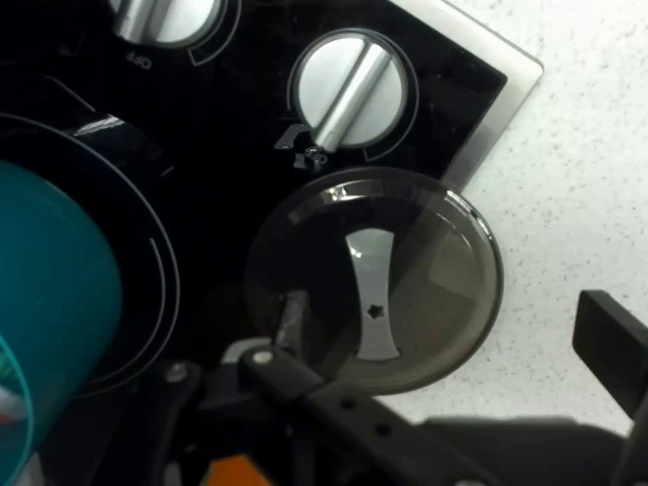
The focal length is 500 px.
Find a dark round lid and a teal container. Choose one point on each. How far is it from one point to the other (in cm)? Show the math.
Dark round lid: pixel (374, 240), depth ≈ 20.6 cm
Teal container: pixel (8, 244), depth ≈ 15.3 cm
Gap across the image ≈ 11.6 cm
Depth gap = 20.6 - 15.3 = 5.3 cm
Distance = √(gap across the image² + depth gap²) = √(11.6² + 5.3²) = 12.8 cm
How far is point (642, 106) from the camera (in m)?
0.193
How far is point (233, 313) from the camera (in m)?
0.230
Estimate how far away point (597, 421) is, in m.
0.258
